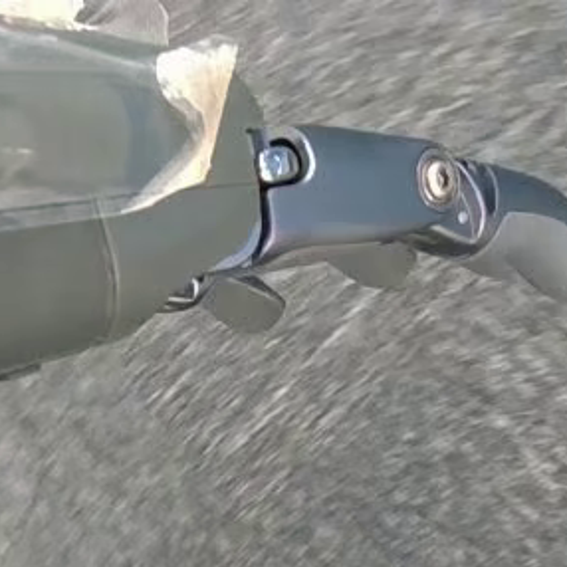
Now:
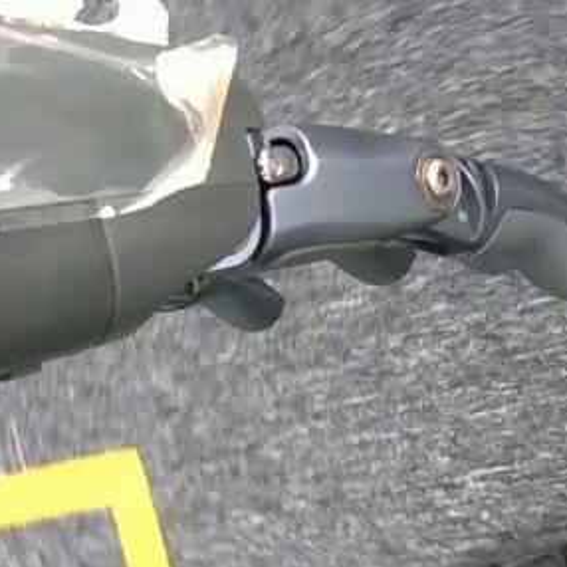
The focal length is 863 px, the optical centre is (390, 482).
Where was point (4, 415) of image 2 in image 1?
[32, 499]
